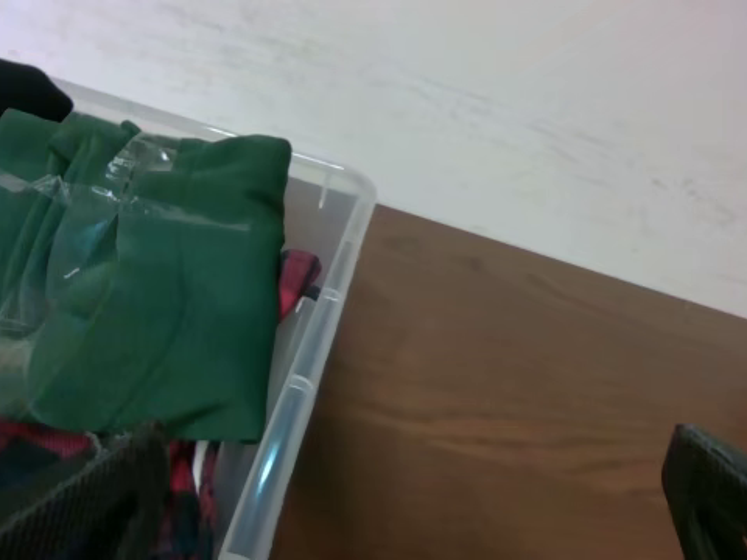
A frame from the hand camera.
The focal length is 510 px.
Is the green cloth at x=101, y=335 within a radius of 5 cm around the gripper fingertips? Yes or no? No
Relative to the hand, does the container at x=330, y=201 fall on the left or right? left
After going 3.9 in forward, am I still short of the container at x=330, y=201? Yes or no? Yes
